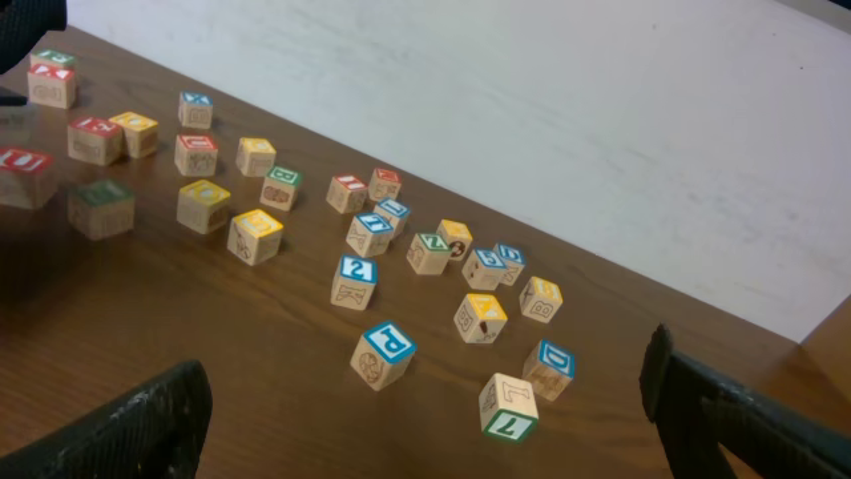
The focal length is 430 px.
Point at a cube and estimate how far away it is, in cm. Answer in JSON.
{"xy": [386, 350], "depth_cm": 28.9}
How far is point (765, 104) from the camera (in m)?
0.507
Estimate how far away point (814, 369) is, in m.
0.591
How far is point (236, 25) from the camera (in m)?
0.575
